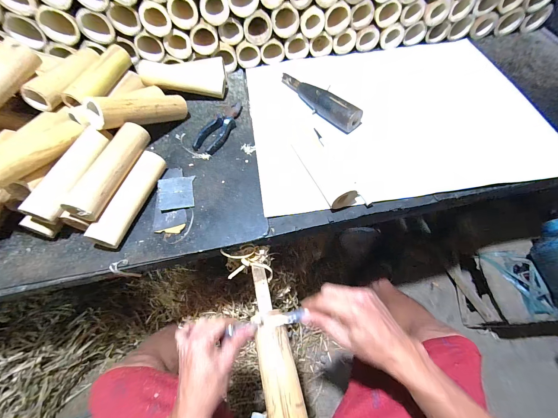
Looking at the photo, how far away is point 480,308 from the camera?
77.5cm

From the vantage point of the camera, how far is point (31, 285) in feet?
1.30

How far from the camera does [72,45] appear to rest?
1.757 feet

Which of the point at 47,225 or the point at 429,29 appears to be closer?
the point at 47,225

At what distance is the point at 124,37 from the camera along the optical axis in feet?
1.81

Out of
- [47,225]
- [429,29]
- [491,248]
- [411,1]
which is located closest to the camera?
[47,225]

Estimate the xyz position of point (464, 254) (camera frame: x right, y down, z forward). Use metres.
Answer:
(0.647, 0.158, 0.854)

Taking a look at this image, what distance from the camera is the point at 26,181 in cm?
39.2

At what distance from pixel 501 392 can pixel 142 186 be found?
3.935ft

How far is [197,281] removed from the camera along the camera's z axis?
74.2 centimetres

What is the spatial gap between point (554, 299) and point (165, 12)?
3.757 ft

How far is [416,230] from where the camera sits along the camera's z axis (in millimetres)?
971

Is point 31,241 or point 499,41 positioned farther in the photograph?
point 499,41

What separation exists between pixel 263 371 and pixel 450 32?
0.90 meters

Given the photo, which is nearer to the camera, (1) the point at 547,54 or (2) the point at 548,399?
(1) the point at 547,54

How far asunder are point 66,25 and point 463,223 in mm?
1241

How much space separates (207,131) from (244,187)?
0.527 feet

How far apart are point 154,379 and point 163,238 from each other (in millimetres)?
239

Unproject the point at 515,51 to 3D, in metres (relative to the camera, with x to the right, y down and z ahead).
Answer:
(0.627, -0.419, 0.650)

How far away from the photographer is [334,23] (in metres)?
0.62

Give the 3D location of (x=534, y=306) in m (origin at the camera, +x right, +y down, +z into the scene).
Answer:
(0.683, 0.262, 0.654)

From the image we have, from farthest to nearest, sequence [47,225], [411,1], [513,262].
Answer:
[513,262] → [411,1] → [47,225]

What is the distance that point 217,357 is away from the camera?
0.33 m
